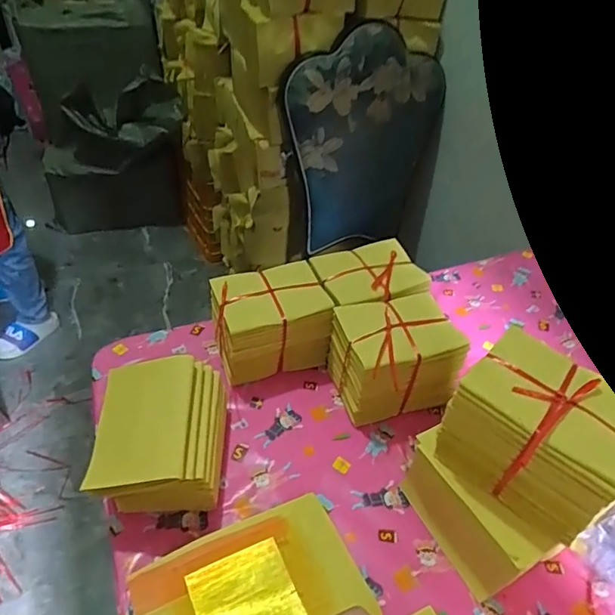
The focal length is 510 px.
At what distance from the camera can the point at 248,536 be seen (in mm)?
579

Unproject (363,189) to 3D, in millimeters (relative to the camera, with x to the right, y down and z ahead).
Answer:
(157, -334, 1434)

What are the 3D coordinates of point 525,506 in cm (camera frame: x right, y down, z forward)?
(22.3, 20.4, 52.0)

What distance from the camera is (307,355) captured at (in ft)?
2.553

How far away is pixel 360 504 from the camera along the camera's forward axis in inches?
25.52

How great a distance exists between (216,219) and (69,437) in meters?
0.886

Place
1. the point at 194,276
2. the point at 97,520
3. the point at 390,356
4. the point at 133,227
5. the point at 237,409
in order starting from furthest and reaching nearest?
the point at 133,227 → the point at 194,276 → the point at 97,520 → the point at 237,409 → the point at 390,356

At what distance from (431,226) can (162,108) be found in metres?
1.154

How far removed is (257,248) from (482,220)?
3.401 feet

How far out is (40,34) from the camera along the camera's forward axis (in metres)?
2.044

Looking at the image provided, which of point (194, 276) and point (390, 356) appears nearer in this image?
point (390, 356)

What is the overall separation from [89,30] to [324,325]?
170.9 cm

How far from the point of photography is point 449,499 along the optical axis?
625 mm

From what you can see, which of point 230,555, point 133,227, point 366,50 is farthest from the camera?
point 133,227

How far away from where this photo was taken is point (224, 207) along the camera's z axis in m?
1.793

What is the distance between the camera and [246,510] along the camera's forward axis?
628mm

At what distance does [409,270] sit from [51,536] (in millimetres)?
1201

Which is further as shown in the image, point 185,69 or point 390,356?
point 185,69

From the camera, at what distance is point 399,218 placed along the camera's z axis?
1552mm

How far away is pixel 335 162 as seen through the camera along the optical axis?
4.372 ft

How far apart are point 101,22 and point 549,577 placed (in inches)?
80.31

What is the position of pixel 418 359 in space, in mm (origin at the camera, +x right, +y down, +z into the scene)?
(148, 69, 680)

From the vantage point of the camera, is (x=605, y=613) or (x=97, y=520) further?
(x=97, y=520)
